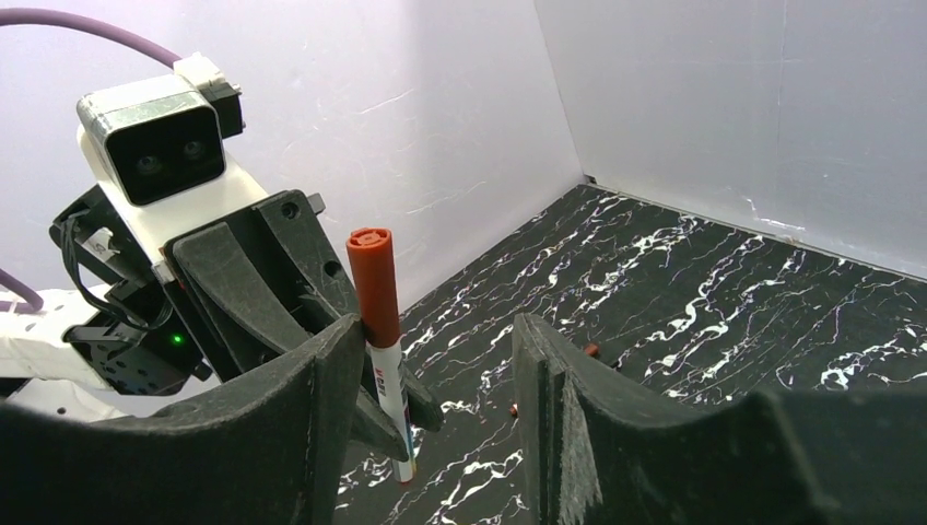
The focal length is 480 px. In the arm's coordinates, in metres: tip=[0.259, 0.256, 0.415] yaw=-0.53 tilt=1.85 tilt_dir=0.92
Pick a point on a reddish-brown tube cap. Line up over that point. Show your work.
Reddish-brown tube cap: pixel (372, 240)
Spot straight below the gripper: (437, 322)
Offset right in the image ≈ -0.003 m
Offset up in the image ≈ -0.005 m, ignoring height (the point only appears above the landing spot because of the viewpoint)
Image right, in the arm's axes = (cos(yaw), sin(yaw)) = (cos(-0.53), sin(-0.53)) = (0.863, -0.506)
Image up, in the arm's axes = (-sin(yaw), cos(yaw)) = (0.506, 0.863)
Move = offset right · image right + offset up · image up = -0.003 · (0.863, -0.506) + (-0.005) · (0.506, 0.863) = (-0.005, -0.003) m
New position = tip + move = (0.259, 0.256) + (-0.005, -0.003) = (0.254, 0.253) m
Length of the move = √((-0.005)² + (-0.003)²) = 0.006 m
Lined up already (within 0.02 m)? 0.006 < 0.02, so yes
